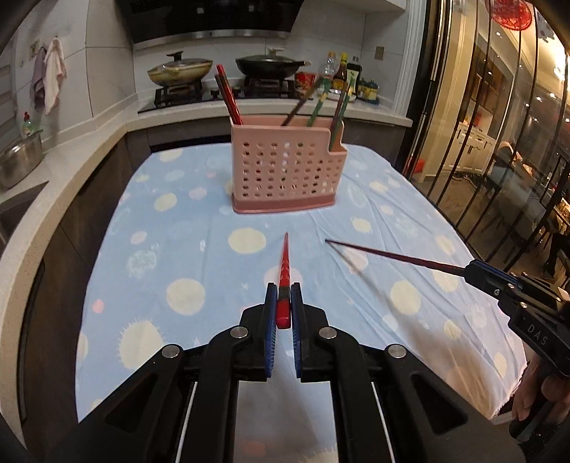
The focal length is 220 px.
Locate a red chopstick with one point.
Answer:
(284, 263)

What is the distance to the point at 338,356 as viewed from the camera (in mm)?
62

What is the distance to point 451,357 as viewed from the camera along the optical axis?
0.197 m

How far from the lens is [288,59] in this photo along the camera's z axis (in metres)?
0.825

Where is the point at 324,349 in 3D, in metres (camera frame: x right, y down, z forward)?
(0.014, 0.041, 0.070)

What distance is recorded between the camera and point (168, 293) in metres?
0.238

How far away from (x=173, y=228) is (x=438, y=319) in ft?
1.356

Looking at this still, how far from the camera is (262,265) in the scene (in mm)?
287

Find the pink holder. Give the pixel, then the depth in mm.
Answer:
(283, 172), 326 mm

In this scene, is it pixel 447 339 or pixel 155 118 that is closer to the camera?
pixel 447 339

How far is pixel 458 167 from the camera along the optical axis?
2551 mm

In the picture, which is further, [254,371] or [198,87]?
[198,87]

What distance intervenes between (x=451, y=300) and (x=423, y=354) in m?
0.115

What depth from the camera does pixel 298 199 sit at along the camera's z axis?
368 mm

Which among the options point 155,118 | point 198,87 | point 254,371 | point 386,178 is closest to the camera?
point 254,371

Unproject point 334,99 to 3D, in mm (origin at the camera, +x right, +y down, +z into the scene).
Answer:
(240, -630, 922)

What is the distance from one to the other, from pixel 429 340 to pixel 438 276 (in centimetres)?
12.2

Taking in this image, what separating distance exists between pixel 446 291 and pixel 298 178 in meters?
0.299

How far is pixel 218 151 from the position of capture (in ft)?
1.633
